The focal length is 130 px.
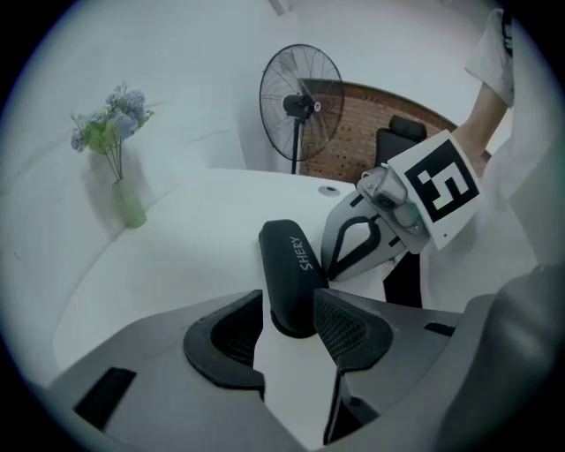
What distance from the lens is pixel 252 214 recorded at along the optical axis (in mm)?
297

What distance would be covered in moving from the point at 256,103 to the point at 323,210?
945 mm

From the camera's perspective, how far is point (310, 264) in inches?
5.46

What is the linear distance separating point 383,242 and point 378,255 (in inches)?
0.65

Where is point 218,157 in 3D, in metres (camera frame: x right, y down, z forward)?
(-0.325, -0.326, 0.565)

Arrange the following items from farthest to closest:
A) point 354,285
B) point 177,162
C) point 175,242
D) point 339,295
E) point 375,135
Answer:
1. point 375,135
2. point 177,162
3. point 175,242
4. point 354,285
5. point 339,295

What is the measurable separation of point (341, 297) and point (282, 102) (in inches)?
43.37

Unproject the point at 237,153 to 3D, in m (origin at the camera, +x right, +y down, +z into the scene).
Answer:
(-0.284, -0.425, 0.710)

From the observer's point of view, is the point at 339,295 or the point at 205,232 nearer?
the point at 339,295

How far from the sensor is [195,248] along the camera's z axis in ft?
0.72

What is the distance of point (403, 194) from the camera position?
93 mm

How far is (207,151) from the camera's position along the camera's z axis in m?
0.49

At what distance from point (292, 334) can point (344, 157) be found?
191.0 centimetres

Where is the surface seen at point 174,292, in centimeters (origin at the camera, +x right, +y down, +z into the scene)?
(-16.9, 10.2, 15.5)

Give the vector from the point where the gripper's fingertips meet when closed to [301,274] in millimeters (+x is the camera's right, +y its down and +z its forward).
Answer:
(7, -4, 18)

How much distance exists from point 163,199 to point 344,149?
185.3cm

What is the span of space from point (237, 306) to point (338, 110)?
154.0cm

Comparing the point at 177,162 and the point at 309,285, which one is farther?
the point at 177,162

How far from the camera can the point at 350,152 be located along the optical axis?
1.51 metres

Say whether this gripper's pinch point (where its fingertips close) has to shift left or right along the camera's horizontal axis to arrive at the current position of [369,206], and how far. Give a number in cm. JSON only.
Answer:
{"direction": "right", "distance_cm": 8.3}

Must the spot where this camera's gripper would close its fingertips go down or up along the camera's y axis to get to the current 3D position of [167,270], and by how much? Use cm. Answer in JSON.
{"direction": "down", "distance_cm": 2.5}

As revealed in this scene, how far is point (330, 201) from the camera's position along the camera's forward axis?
0.35 metres

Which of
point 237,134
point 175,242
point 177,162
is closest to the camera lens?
point 175,242

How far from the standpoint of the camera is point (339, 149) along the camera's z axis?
4.978ft

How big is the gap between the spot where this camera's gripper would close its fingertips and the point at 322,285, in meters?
0.04

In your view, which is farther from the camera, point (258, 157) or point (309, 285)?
point (258, 157)
